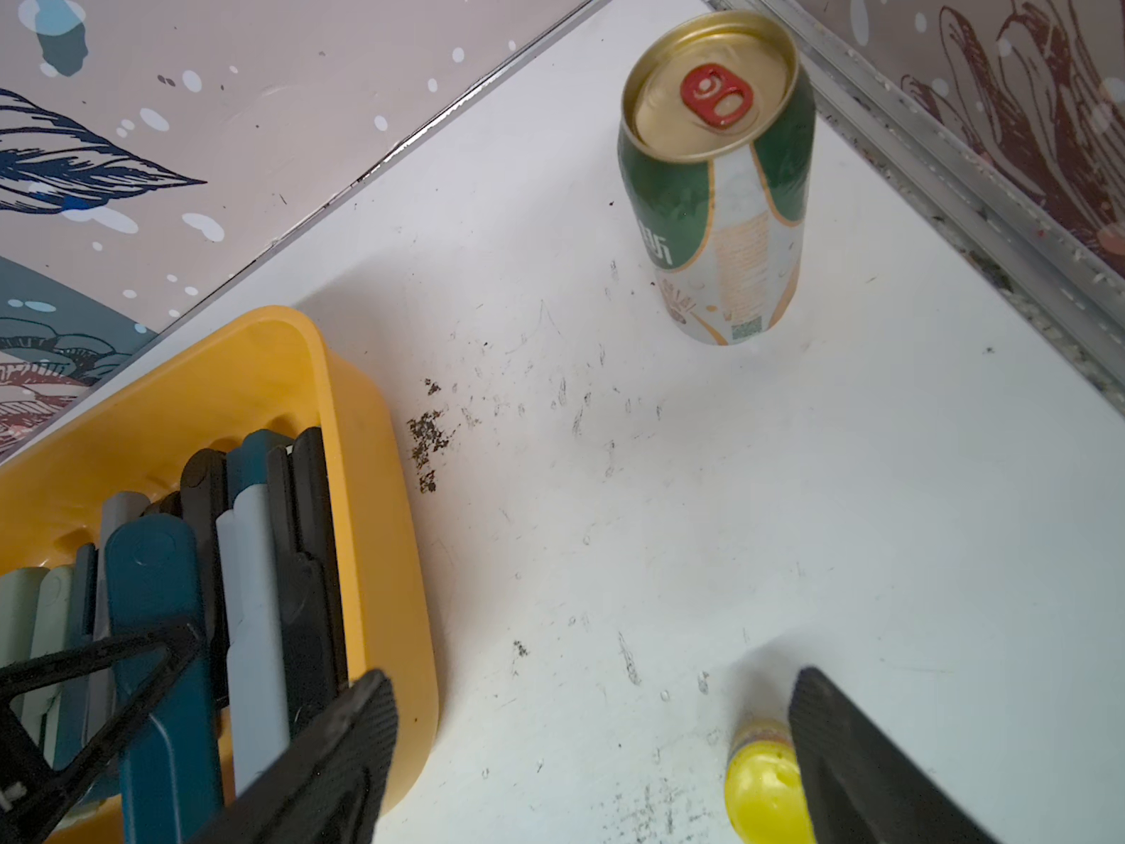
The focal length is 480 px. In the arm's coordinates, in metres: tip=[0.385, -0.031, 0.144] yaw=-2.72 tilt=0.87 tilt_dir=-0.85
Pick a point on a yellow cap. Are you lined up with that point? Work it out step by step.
Yellow cap: pixel (763, 788)
Spot straight below the gripper: (695, 651)
Offset right in the picture: about 0.025 m
Offset up in the picture: about -0.037 m
Picture right, in the arm's axes = (cos(yaw), sin(yaw)) = (cos(-2.72), sin(-2.72)) = (-0.912, -0.409)
Picture up, in the arm's axes = (-sin(yaw), cos(yaw)) = (0.409, -0.912)
Move = offset right * picture right + offset up * picture up = 0.025 * (-0.912, -0.409) + (-0.037) * (0.409, -0.912) = (-0.038, 0.024) m
New position = tip + move = (0.385, -0.031) + (-0.038, 0.024) = (0.347, -0.007) m
Distance to move = sqrt((-0.038)^2 + 0.024^2) = 0.045 m
Lined up (within 0.02 m)? 0.045 >= 0.02, so no
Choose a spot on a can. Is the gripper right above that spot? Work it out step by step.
Can: pixel (716, 128)
Spot straight below the gripper: (695, 651)
Offset right in the picture: about 0.034 m
Offset up in the picture: about 0.142 m
Picture right, in the arm's axes = (cos(yaw), sin(yaw)) = (cos(-2.72), sin(-2.72)) = (-0.912, -0.409)
Picture up, in the arm's axes = (-sin(yaw), cos(yaw)) = (0.409, -0.912)
Move = offset right * picture right + offset up * picture up = 0.034 * (-0.912, -0.409) + 0.142 * (0.409, -0.912) = (0.027, -0.143) m
New position = tip + move = (0.385, -0.031) + (0.027, -0.143) = (0.412, -0.174) m
Distance to move = sqrt(0.027^2 + (-0.143)^2) = 0.146 m
Lined up (within 0.02 m)? 0.146 >= 0.02, so no
